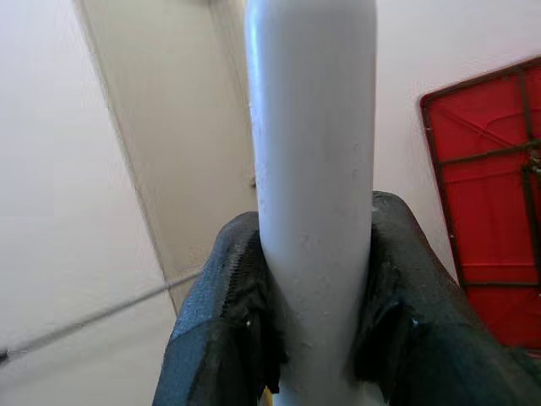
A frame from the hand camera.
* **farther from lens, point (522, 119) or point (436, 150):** point (436, 150)
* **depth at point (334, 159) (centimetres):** 5.8
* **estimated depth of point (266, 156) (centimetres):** 6.1
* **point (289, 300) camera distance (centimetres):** 6.5
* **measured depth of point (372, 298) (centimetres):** 6.3
